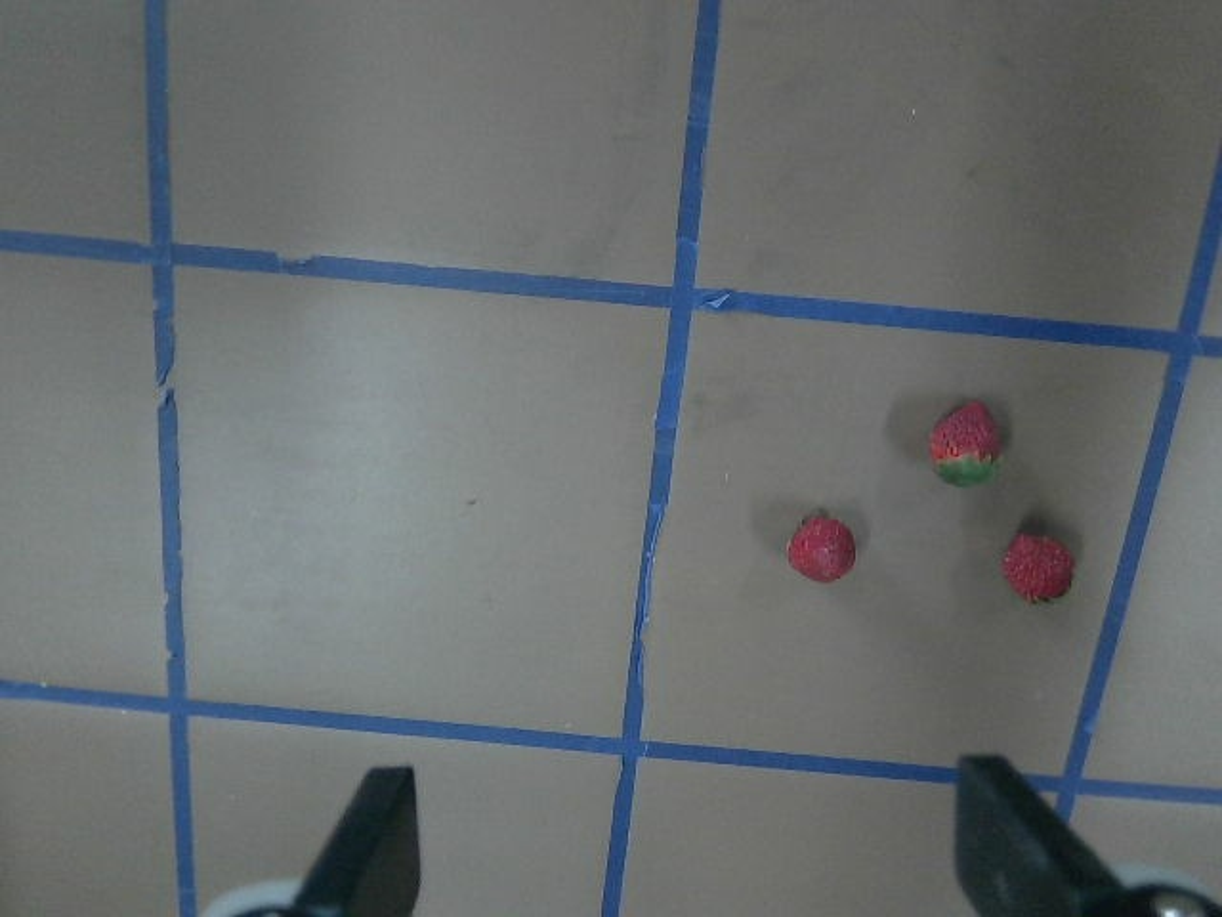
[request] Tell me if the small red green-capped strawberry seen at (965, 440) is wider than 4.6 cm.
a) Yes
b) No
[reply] b
